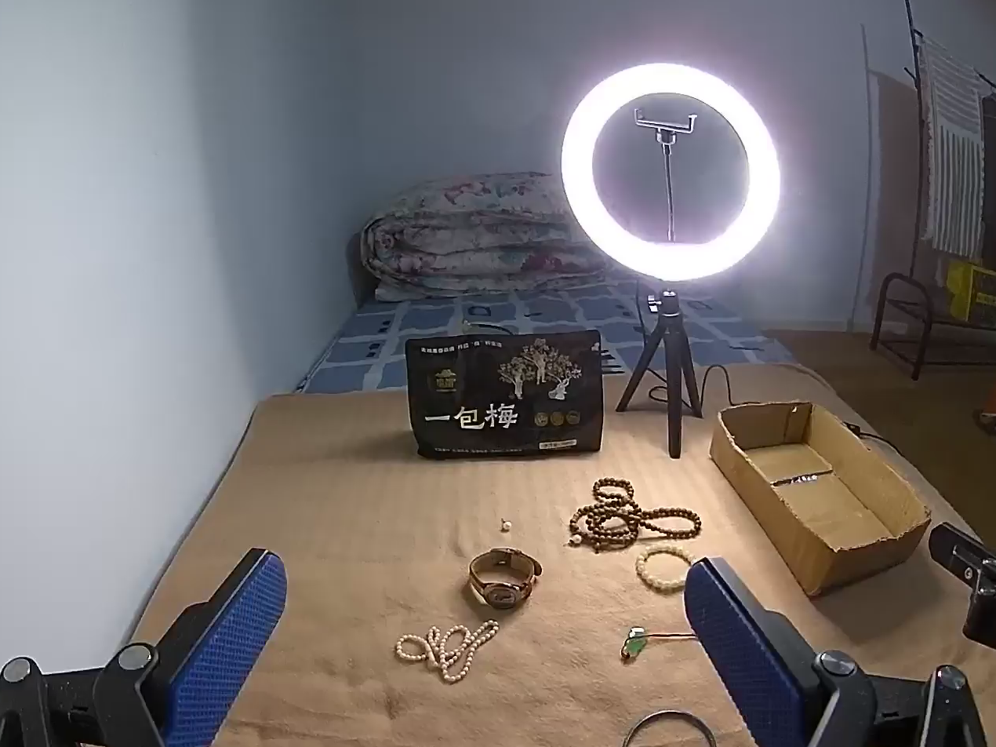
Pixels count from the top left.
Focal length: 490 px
[INFO] approx. length of the black snack bag @ [485, 393]: 232 mm
[INFO] true width of the black snack bag @ [485, 393]: 145 mm
[INFO] farther from camera (the black tripod @ [667, 333] vs the cardboard box @ [841, 517]): The black tripod
